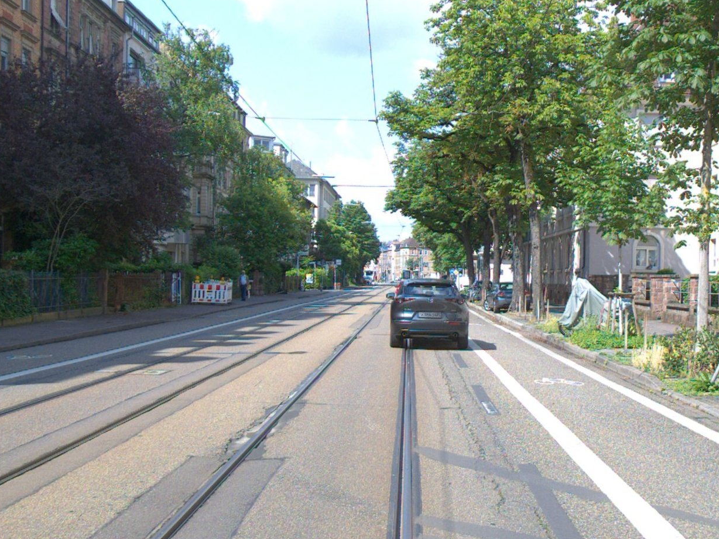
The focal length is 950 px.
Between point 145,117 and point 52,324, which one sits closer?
point 52,324

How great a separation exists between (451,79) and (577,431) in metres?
28.7

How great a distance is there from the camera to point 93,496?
6683mm

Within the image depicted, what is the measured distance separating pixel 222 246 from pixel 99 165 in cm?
4051

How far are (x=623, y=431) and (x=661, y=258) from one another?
3863 cm

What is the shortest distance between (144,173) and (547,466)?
87.0ft

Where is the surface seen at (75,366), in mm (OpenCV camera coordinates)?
(-4888, 1591, 16722)

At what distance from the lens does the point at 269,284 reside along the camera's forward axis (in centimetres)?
7643

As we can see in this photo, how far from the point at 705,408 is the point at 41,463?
8200mm

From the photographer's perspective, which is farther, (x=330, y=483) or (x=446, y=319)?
(x=446, y=319)

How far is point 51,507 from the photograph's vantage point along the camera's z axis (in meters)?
6.43

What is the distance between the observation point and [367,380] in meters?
14.5

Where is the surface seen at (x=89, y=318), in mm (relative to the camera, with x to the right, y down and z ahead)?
(-9047, 1566, 32489)

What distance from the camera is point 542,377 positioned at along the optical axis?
51.2ft

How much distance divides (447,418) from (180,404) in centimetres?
329

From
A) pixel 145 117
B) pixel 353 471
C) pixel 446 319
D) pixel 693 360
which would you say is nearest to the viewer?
pixel 353 471

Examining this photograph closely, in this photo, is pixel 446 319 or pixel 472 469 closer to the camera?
pixel 472 469

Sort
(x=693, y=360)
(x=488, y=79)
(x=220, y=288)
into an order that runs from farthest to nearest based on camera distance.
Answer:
(x=220, y=288), (x=488, y=79), (x=693, y=360)

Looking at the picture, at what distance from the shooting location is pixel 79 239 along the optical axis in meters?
31.5

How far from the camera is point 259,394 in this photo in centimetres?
1282

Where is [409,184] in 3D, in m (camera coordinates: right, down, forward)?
(3.16, -5.10, 59.61)

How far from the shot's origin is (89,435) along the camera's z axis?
30.9ft

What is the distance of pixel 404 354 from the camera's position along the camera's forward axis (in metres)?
19.5
